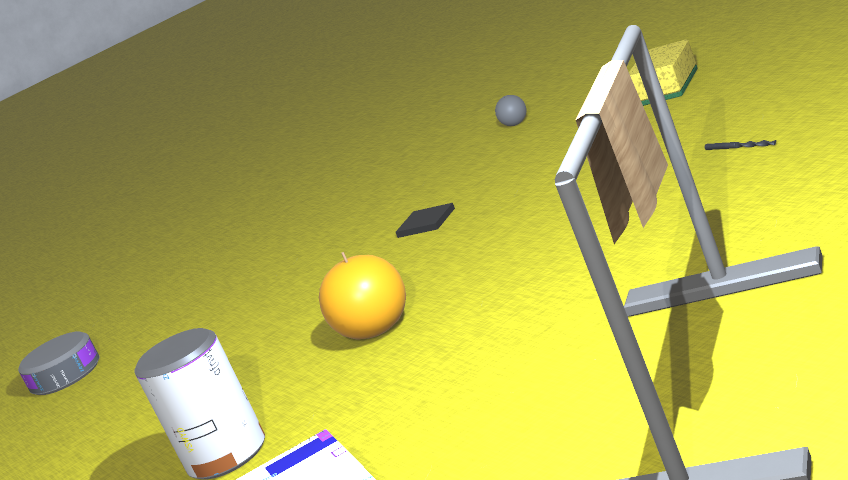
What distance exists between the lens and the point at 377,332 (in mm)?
1294

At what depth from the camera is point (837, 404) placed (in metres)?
0.906

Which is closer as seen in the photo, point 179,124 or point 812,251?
point 812,251

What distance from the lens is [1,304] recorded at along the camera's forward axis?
1953mm

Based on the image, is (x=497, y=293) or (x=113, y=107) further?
(x=113, y=107)

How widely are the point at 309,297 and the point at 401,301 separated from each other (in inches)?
8.45

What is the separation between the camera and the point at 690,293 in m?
1.116

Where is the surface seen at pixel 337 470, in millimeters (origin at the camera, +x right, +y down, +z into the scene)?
(-59, 158, 953)

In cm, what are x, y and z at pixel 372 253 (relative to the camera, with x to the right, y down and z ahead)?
(-5.7, 1.5, 153.5)

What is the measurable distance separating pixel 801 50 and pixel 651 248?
47.3 centimetres

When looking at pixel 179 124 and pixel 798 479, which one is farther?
pixel 179 124

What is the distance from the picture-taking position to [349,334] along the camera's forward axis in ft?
4.245

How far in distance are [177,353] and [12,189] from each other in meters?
1.682

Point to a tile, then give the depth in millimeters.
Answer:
[425,220], 1543 millimeters

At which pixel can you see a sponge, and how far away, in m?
(669, 70), 1.605 m

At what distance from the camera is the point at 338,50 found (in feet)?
8.874

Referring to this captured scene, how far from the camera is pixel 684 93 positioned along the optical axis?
1621 millimetres

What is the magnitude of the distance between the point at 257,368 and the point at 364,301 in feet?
0.507

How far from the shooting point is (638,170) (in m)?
0.919
